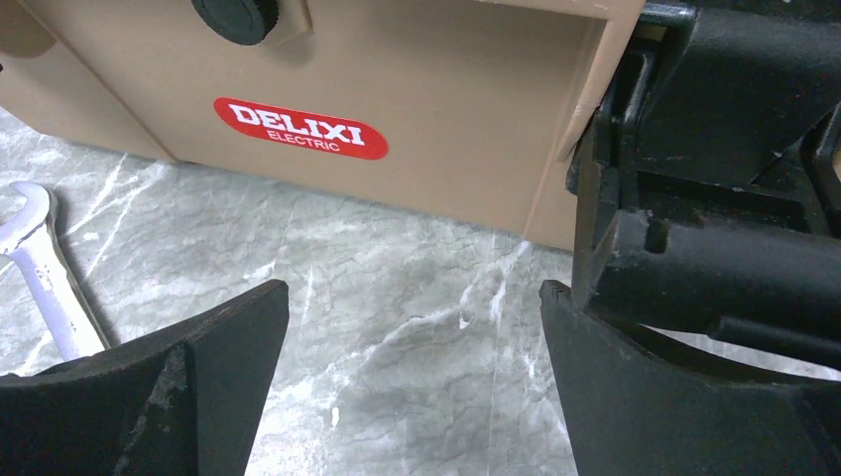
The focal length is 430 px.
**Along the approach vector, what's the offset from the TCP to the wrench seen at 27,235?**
6.7 cm

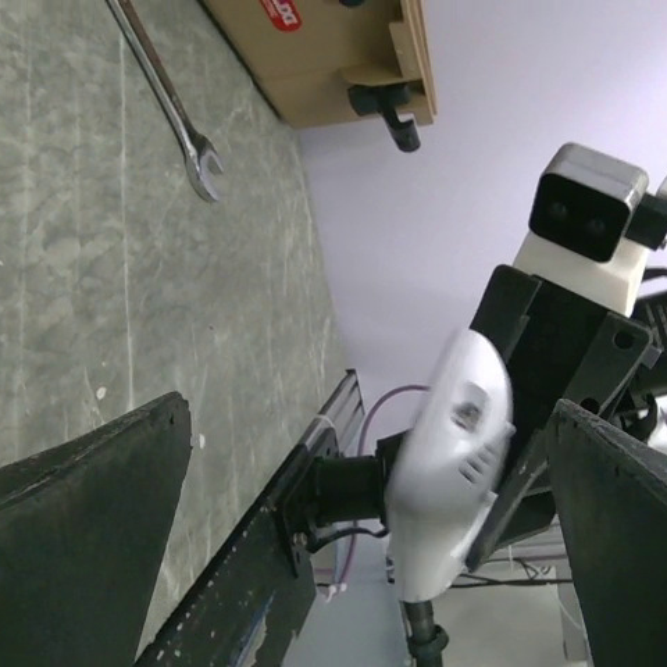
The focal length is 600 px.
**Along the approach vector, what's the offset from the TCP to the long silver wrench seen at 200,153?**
30.6 cm

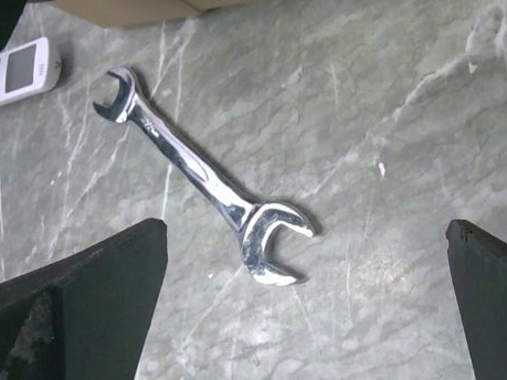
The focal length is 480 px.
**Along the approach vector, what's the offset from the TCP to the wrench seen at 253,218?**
8.0 cm

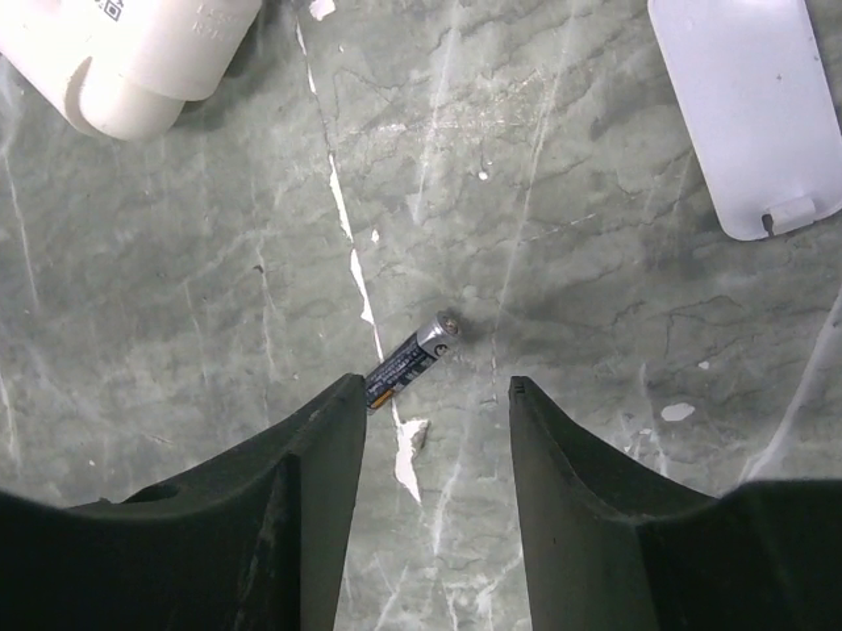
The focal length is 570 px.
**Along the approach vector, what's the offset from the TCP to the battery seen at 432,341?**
1.5 cm

